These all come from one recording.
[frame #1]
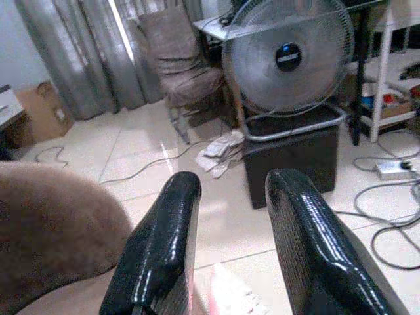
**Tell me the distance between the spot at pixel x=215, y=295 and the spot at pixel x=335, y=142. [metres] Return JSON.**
{"value_m": 0.768}

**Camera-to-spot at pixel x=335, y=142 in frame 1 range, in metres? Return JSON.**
{"value_m": 1.052}

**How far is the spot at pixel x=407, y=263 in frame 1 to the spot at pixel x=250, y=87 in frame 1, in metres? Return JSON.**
{"value_m": 0.800}

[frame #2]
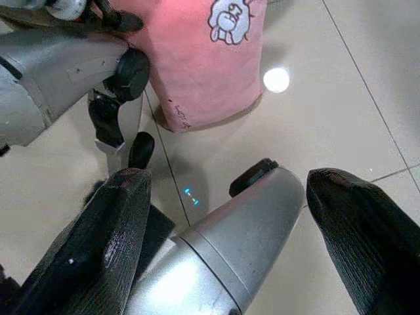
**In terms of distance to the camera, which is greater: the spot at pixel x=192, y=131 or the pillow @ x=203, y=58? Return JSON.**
{"value": "spot at pixel x=192, y=131"}

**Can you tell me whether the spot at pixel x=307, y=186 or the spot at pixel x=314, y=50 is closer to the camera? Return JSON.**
{"value": "spot at pixel x=307, y=186"}

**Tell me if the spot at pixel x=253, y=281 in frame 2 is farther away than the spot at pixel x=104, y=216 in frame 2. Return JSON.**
{"value": true}

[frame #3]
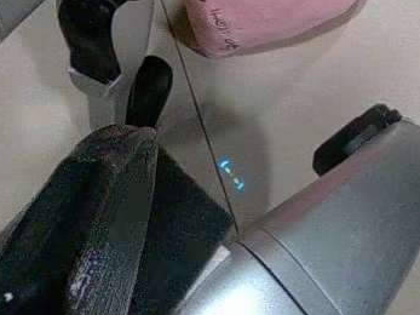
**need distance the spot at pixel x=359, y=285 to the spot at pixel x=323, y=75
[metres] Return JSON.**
{"value_m": 0.512}

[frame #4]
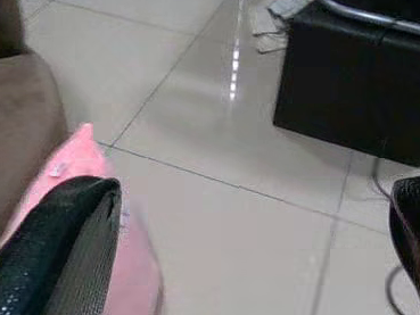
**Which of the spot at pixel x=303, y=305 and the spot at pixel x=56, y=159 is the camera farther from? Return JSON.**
{"value": "spot at pixel x=303, y=305"}

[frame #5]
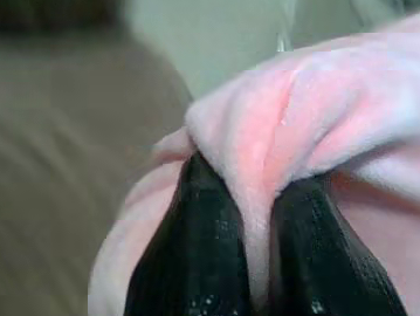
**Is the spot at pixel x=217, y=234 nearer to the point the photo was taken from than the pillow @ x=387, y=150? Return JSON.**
{"value": true}

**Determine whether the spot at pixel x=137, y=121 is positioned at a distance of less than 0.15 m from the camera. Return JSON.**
{"value": false}

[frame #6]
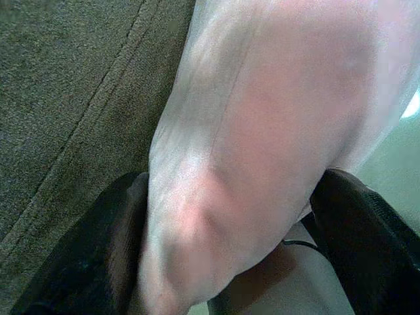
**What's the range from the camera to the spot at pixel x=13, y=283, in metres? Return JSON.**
{"value_m": 0.090}

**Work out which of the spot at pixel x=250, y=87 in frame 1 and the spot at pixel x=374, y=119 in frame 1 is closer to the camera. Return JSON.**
{"value": "spot at pixel x=250, y=87 in frame 1"}

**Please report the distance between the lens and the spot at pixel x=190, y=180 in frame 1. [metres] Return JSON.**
{"value_m": 0.087}

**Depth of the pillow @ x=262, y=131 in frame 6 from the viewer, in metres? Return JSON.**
{"value_m": 0.069}

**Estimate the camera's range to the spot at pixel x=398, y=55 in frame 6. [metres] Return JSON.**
{"value_m": 0.083}

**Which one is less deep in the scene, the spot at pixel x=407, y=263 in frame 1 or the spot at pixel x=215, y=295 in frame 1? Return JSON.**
{"value": "spot at pixel x=215, y=295 in frame 1"}

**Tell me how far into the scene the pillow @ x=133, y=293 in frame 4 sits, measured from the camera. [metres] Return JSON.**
{"value_m": 0.703}

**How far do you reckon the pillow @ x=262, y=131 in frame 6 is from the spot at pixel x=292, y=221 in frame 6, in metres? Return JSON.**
{"value_m": 0.032}

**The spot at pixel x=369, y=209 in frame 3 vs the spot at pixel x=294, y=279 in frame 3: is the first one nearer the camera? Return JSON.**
{"value": false}

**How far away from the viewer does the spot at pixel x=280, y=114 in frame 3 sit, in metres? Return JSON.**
{"value_m": 0.672}

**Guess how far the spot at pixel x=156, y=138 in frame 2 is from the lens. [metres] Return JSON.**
{"value_m": 0.678}

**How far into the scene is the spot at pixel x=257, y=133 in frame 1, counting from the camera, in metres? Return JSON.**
{"value_m": 1.093}

